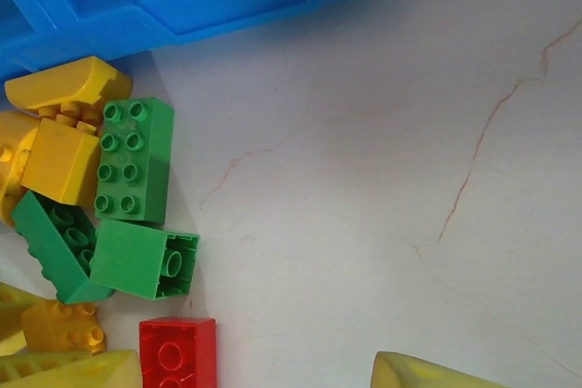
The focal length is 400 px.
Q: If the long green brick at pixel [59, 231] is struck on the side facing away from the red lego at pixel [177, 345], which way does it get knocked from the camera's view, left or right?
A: right
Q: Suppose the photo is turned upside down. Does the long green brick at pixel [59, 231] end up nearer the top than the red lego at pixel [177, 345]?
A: no
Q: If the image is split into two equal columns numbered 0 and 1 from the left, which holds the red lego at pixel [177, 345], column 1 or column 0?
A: column 0
